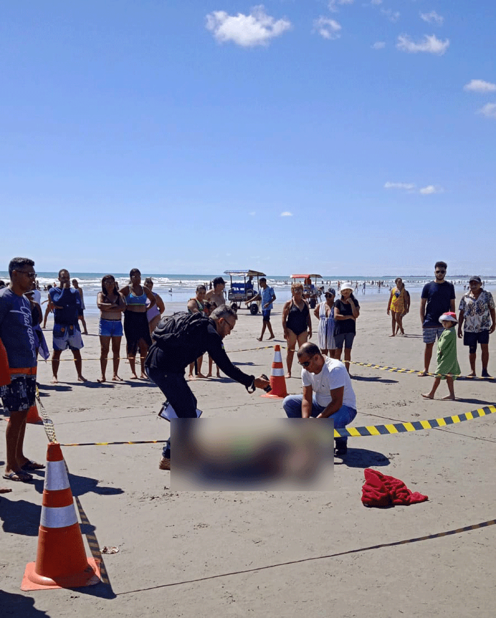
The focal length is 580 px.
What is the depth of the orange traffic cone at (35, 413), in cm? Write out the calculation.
Edges: (35, 403), (35, 423)
Real size ≈ 26.0 cm
Apparent size = 423 − 403 = 20 px
Depth = focal length × real size ÷ apparent size = 580 × 26.0 ÷ 20 = 754.0 cm
